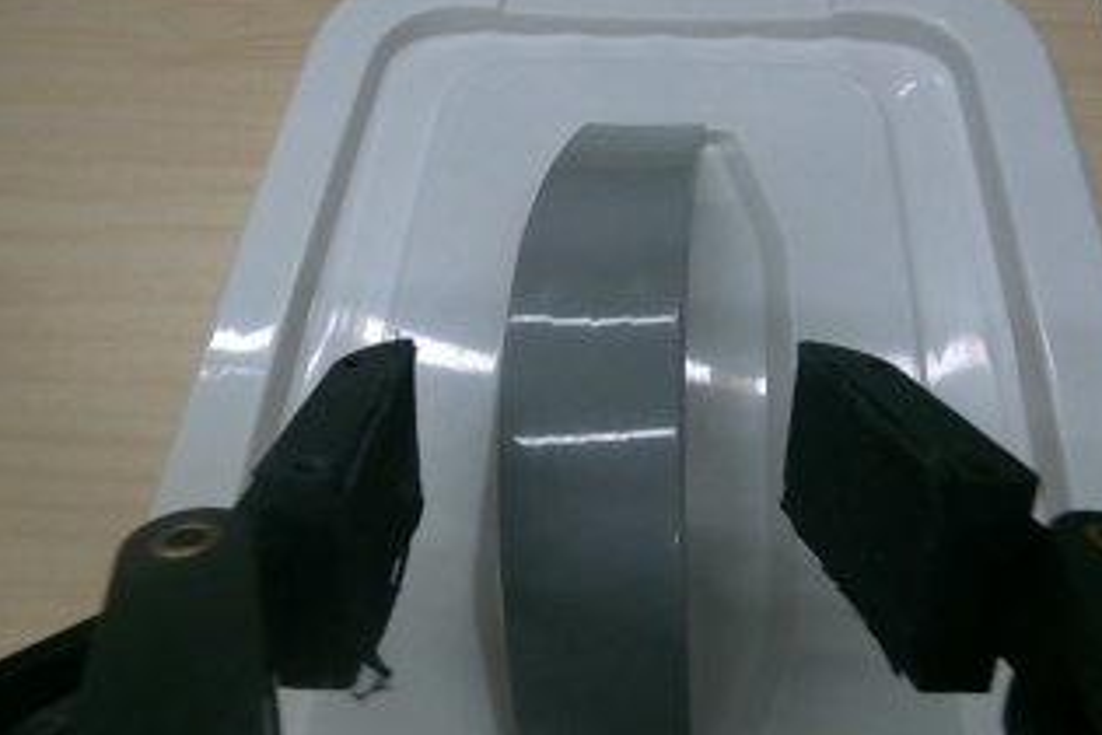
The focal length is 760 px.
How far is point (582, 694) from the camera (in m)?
0.10
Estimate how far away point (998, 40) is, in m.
0.17
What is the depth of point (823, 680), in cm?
12.6
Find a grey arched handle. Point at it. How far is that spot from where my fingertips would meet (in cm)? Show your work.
Where the fingertips would meet: pixel (597, 390), depth ≈ 11.2 cm
Grey arched handle: pixel (603, 400), depth ≈ 10.3 cm
Ahead = object depth − fingertip depth = 10.3 − 11.2 = -0.9 cm
Right of the fingertips ≈ 0.0 cm
Down from the fingertips ≈ 0.1 cm
Distance = √(ahead² + right² + down²) = √((-0.9)² + 0.0² + 0.1²) = 0.9 cm
